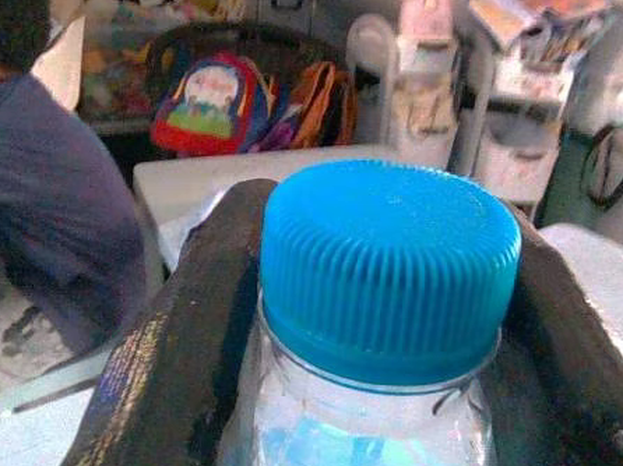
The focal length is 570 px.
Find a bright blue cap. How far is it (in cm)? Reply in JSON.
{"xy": [389, 261], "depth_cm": 5.8}
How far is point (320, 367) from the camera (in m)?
0.063
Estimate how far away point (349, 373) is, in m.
0.062
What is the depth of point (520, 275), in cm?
7.4
